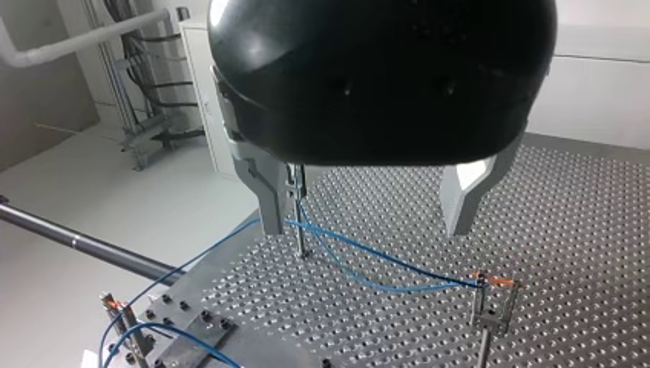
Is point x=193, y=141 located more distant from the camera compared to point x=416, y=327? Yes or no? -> yes
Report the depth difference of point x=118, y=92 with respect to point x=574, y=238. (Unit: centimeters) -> 145.0 cm
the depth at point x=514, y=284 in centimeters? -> 38.9 cm
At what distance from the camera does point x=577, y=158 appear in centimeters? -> 86.3 cm
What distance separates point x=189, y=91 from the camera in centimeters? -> 230.7 cm
